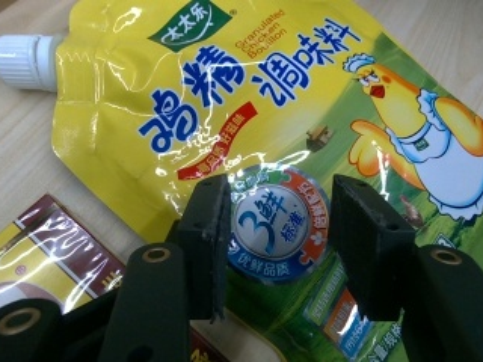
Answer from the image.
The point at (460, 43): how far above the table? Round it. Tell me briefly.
The point at (460, 43) is 0.00 m above the table.
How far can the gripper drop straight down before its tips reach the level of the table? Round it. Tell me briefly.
The tool tip's height over the table is 0.02 m.
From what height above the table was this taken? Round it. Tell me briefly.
The lens's height over the table is 0.13 m.
